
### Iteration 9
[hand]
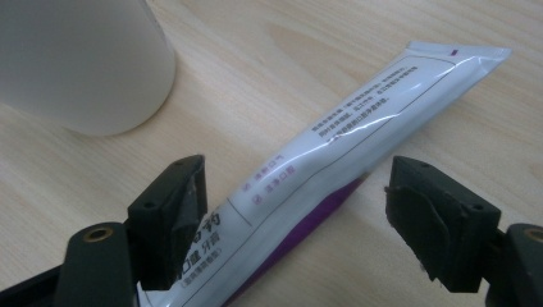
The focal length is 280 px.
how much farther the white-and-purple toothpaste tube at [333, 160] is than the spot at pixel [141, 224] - 0.047m

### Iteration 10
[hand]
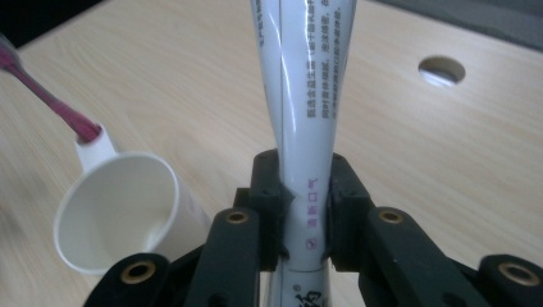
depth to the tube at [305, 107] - 0.078m
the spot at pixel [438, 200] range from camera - 0.241m
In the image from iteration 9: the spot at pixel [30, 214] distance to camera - 0.142m
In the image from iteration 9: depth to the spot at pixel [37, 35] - 0.075m
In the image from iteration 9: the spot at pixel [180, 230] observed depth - 0.073m
